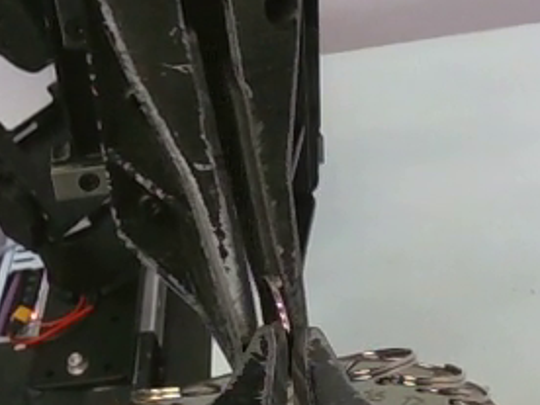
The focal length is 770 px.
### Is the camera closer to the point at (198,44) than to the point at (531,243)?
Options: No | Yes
Yes

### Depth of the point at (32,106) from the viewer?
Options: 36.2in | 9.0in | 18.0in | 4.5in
18.0in

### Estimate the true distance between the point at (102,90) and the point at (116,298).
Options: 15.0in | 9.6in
15.0in

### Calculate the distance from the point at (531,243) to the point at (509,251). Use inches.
0.7in

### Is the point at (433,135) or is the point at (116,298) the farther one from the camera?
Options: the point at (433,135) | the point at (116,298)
the point at (433,135)

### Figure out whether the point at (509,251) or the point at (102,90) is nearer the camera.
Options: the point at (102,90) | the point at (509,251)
the point at (102,90)

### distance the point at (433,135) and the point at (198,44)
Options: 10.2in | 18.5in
18.5in

